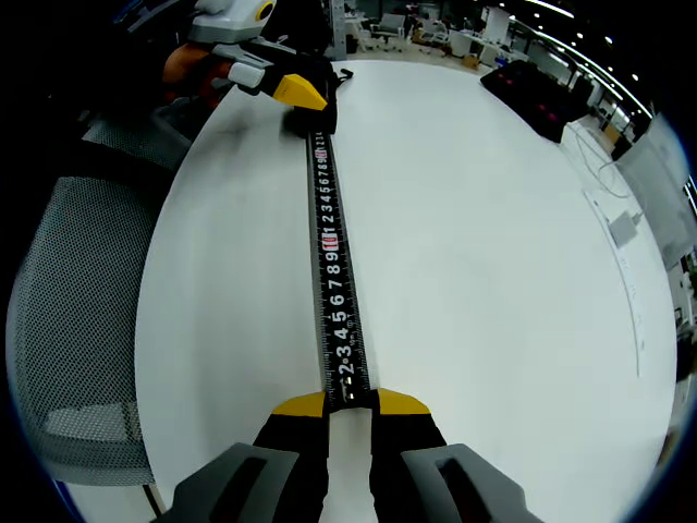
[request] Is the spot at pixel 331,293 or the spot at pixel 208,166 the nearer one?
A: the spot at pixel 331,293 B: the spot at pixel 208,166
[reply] A: the spot at pixel 331,293
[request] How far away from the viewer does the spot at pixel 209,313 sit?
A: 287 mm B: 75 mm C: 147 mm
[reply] C: 147 mm
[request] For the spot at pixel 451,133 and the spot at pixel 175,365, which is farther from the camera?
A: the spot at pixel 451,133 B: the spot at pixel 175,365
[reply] A: the spot at pixel 451,133
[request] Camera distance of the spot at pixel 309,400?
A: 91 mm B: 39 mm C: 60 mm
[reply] A: 91 mm
